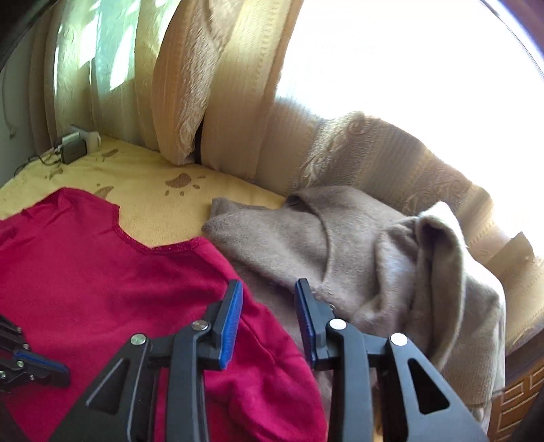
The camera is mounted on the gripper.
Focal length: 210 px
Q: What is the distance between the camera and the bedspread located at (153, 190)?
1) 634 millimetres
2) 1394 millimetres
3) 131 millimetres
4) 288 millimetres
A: 4
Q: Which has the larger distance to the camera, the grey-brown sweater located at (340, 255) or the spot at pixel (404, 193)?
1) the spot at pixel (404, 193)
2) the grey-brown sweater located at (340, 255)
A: 1
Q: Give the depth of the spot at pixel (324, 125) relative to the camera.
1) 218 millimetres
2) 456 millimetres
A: 1
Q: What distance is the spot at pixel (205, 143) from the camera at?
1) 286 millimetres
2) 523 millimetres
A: 1
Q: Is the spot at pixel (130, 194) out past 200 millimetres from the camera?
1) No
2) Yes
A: 2
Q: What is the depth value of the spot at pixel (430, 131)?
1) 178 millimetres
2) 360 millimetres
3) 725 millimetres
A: 1
